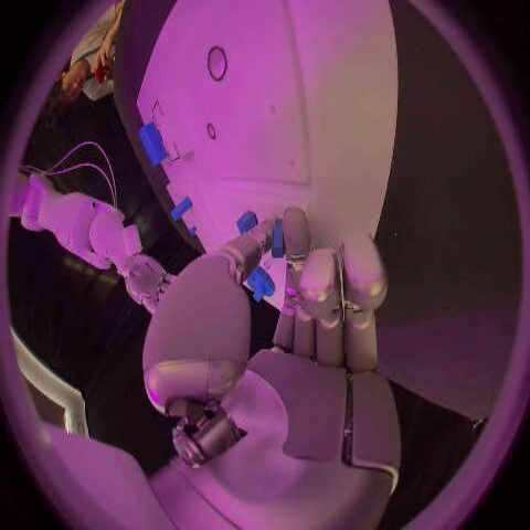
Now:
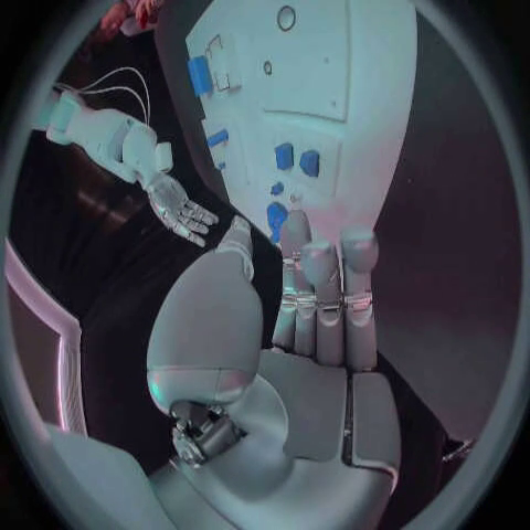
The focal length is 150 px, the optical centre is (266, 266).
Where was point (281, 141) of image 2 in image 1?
[242, 210]
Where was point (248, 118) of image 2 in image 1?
[207, 186]
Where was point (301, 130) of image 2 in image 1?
[261, 197]
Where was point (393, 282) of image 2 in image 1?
[387, 325]
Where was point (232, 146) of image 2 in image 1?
[198, 213]
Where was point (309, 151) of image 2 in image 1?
[274, 221]
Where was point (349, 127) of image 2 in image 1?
[314, 189]
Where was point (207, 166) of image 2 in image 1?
[181, 227]
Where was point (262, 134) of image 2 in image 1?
[223, 202]
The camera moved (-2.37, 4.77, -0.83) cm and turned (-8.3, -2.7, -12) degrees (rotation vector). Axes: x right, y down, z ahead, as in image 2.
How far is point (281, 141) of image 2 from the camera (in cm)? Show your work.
Same point in image 1: (242, 210)
Lens distortion: too large to triangulate
Depth by eye ≈ 16.4 cm
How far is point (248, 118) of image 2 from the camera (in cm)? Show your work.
Same point in image 1: (207, 186)
Lens distortion: too large to triangulate
Depth by eye ≈ 17.7 cm
